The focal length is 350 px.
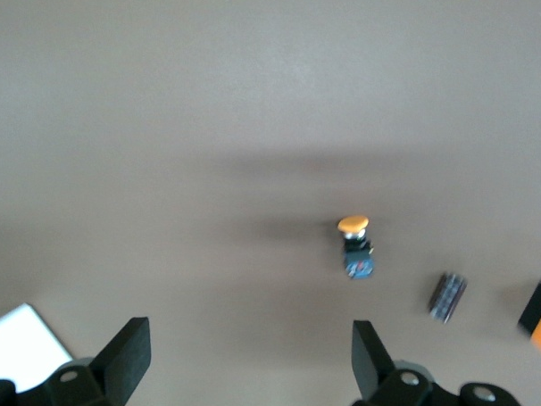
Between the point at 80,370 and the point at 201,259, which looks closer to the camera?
the point at 80,370

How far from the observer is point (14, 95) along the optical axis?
47.9 centimetres

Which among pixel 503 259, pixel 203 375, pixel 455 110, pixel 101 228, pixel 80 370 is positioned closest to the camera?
pixel 80 370

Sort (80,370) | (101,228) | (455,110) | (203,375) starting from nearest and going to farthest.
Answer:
1. (80,370)
2. (455,110)
3. (101,228)
4. (203,375)

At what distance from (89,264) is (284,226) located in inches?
12.16

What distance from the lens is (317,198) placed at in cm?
47.4

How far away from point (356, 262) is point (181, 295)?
270 millimetres

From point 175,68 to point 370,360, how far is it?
43.2cm

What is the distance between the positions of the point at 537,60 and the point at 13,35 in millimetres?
662

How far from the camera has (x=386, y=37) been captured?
1.359 feet

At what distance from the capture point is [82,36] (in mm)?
450

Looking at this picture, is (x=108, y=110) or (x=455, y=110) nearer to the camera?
(x=455, y=110)

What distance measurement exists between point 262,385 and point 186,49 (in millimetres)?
518

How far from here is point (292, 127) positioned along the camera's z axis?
45.3 cm

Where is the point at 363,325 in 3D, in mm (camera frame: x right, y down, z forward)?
(37, 49, 136)

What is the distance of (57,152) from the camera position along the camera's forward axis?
0.494 m

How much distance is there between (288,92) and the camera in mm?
442

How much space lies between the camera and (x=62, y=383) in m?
0.102

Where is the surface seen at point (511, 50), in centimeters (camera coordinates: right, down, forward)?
(28.9, -18.3, 40.4)

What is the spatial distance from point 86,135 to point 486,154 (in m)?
0.539

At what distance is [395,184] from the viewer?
1.505ft

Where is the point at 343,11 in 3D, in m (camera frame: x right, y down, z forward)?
(0.088, -0.231, 0.412)
